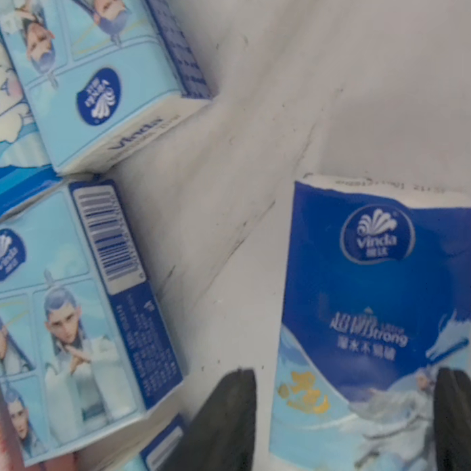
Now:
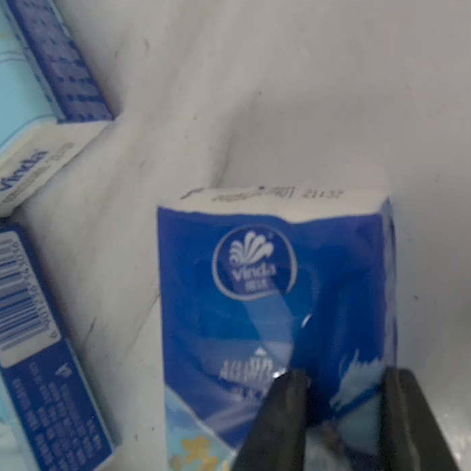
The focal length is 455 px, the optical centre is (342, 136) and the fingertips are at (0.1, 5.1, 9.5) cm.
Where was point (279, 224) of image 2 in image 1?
[401, 207]
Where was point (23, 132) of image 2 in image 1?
[156, 101]
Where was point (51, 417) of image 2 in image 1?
[143, 341]
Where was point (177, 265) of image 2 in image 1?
[310, 230]
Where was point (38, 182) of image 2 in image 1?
[139, 145]
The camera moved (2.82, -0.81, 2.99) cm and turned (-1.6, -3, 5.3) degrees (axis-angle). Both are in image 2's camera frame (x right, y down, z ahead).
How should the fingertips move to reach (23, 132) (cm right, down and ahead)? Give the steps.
Match in image 1: (156, 101)
Lens distortion: small
Without the rotation = (156, 101) rotated by (1.6, 3, -5.3) degrees = (180, 105)
Shift in x = 180 - 23 = 157 px
Pixels from centre = 180 - 342 = -162 px
Depth = (focal length * move right - pixels from centre * move ahead) / shift = (455 * 2.82 - (-162) * 2.99) / 157 = (1283.1 - (-484.38)) / 157 = 1767.48 / 157 = 11.3 cm
Right of the camera = (x - centre x) * depth / focal length = (23 - 342) * 11.3 / 455 = -7.9 cm
Down from the camera = (y - centre y) * depth / focal length = (132 - 136) * 11.3 / 455 = -0.1 cm
From the fingertips = (right, down, depth) - fingertips = (-7.9, -0.1, 11.3) - (0.1, 5.1, 9.5) = (-8.0, -5.2, 1.8) cm
Would closing now pinch that exact spot? no
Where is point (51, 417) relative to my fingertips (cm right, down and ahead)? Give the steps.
Match in image 1: (143, 341)
Lens distortion: small
Without the rotation = (143, 341) rotated by (1.6, 3, -5.3) degrees = (191, 338)
Shift in x = 191 - 51 = 140 px
Pixels from centre = 191 - 342 = -151 px
Depth = (focal length * move right - pixels from centre * move ahead) / shift = (455 * 2.82 - (-151) * 2.99) / 140 = (1283.1 - (-451.49)) / 140 = 1734.59 / 140 = 12.4 cm
Right of the camera ≈ -8.0 cm
Down from the camera ≈ 7.2 cm
From the fingertips = (right, down, depth) - fingertips = (-8.0, 7.2, 12.4) - (0.1, 5.1, 9.5) = (-8.1, 2.1, 2.9) cm
Would closing now pinch that exact spot? no
